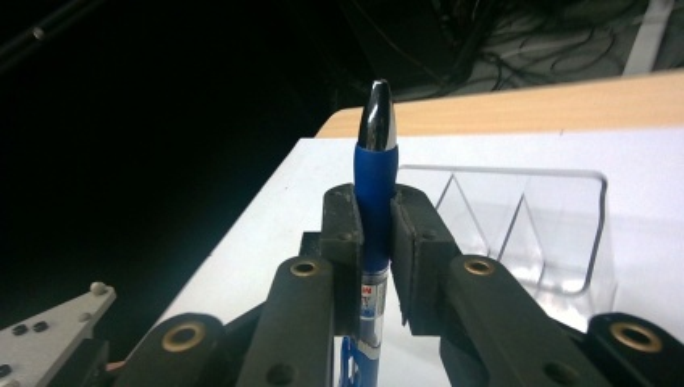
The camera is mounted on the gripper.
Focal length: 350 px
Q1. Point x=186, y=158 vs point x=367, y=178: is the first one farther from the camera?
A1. yes

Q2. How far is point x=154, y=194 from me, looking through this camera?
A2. about 40.6 inches

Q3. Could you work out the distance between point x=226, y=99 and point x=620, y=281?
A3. about 45.5 inches

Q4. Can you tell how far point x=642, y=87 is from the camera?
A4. about 13.2 inches

